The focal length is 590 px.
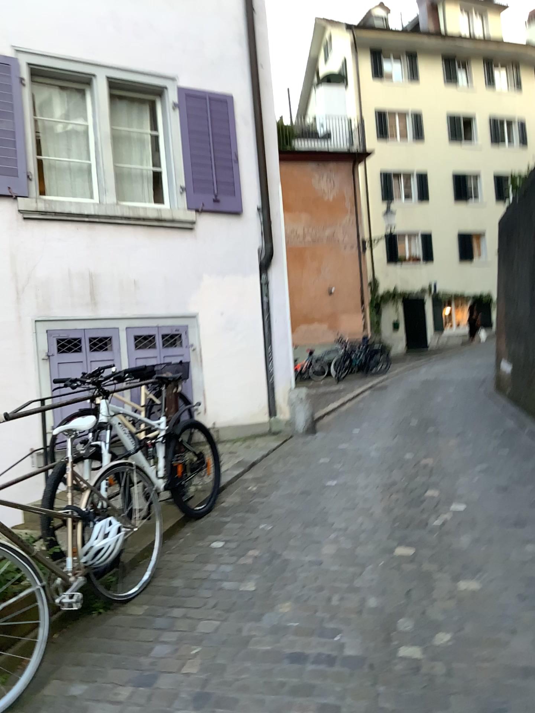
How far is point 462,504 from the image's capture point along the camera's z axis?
13.3 ft

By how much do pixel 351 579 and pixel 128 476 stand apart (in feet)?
4.23

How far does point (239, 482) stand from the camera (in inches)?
193

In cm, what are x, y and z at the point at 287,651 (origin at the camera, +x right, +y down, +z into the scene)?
(8, 124, 243)

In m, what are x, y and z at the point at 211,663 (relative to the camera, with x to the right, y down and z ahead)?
(-0.22, 1.25, 2.37)

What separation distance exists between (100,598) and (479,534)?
7.10 ft

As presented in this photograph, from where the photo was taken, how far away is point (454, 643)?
2418 millimetres

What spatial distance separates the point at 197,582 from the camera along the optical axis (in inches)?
123

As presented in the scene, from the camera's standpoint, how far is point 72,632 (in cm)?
263

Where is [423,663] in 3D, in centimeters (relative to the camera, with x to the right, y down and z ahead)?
(61, 121, 229)

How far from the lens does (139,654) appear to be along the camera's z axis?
2.45m

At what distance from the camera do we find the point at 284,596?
291 cm

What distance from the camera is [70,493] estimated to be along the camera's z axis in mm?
2971

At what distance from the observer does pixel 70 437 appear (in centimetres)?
294
